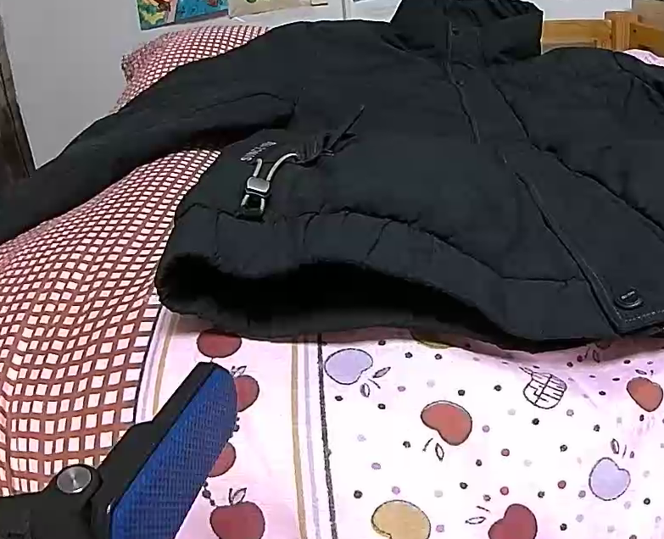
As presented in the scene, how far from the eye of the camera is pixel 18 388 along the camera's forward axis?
0.727 ft

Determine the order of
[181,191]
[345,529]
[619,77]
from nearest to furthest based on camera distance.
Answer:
[345,529]
[181,191]
[619,77]

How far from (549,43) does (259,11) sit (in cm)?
74.2

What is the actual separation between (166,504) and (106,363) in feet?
0.509

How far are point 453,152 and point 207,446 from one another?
21.7cm

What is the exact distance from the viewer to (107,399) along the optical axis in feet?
0.685

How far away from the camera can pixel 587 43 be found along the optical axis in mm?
1130

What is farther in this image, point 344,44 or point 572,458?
point 344,44

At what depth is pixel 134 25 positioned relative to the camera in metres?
1.215

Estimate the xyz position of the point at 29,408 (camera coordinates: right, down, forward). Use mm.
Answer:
(-147, 67, 213)

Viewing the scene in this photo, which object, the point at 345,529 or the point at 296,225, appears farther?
the point at 296,225

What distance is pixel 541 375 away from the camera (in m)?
0.208

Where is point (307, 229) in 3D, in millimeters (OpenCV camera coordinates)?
(-10, -16, 218)

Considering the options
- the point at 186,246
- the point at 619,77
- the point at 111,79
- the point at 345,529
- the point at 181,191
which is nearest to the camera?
the point at 345,529

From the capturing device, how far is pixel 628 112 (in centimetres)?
52.0

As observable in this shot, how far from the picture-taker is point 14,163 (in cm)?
144.3

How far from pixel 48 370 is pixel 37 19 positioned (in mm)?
1421

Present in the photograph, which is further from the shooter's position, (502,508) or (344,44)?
(344,44)

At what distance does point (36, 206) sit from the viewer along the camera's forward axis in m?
0.427

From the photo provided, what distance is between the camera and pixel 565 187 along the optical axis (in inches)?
12.91

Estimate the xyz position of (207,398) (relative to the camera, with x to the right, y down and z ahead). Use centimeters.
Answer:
(-2.8, 2.8, 10.9)

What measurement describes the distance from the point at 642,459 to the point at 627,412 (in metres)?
0.022

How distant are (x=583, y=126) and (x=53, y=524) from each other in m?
0.568
